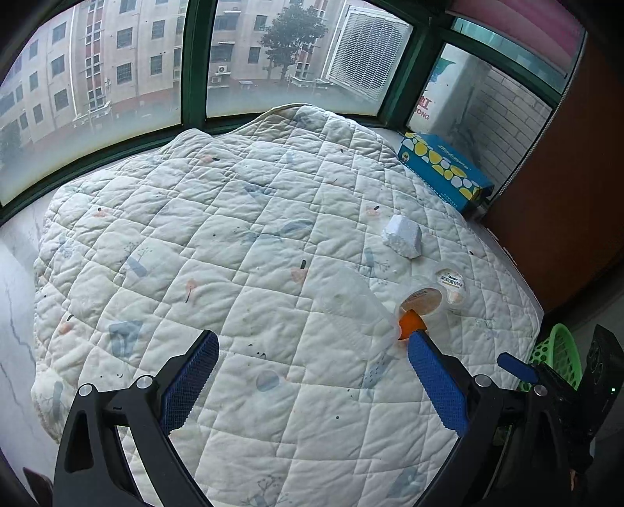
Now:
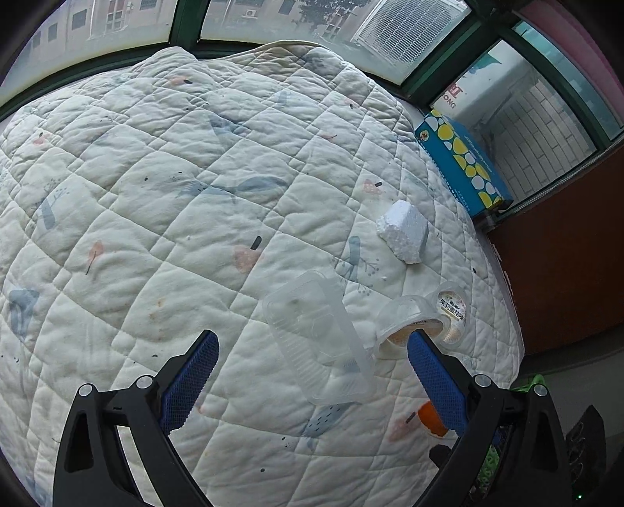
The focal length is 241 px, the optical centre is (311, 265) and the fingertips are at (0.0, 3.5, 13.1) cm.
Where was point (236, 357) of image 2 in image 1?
[306, 336]
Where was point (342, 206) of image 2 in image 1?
[353, 230]
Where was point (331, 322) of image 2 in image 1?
[365, 305]
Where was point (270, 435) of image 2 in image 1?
[339, 389]
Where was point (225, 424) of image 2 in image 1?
[305, 385]
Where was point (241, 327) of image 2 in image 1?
[305, 317]
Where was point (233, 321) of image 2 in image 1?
[299, 314]
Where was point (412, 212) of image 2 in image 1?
[404, 221]
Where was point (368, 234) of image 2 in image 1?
[376, 244]
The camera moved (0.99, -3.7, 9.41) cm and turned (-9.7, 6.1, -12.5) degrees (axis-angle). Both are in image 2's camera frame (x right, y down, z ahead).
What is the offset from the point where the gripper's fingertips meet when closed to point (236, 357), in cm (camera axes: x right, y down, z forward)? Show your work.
In image 1: (306, 336)
Lens distortion: too large to triangulate
Depth by eye ≈ 15.2 cm
Right of the camera ≈ -5.2 cm
Down from the camera ≈ 6.3 cm
From the fingertips = (right, down, depth) - fingertips = (-5.2, 6.3, 15.2) - (0.0, 3.5, 13.1) = (-5.2, 2.8, 2.1) cm
If I closed now, would that point be between the fingertips? no
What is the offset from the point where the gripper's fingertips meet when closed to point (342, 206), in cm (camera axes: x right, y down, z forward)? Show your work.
In image 1: (353, 230)
Lens distortion: small
Corrected for the turn = (353, 230) rotated by (9.7, -6.1, 12.5) degrees = (339, 196)
Shift in y = 196 - 206 = -10 px
Pixels from centre = 196 - 265 = -69 px
Depth = (focal length * move down - pixels from centre * move ahead) / shift = (241 * (-3.7) - (-69) * 9.41) / (-10) = (-891.7 - (-649.29)) / (-10) = -242.41 / (-10) = 24.2 cm
Right of the camera ≈ 3.3 cm
Down from the camera ≈ -6.1 cm
From the fingertips = (right, down, depth) - fingertips = (3.3, -6.1, 24.2) - (0.0, 3.5, 13.1) = (3.3, -9.6, 11.1) cm
If I closed now, would that point be between the fingertips? no
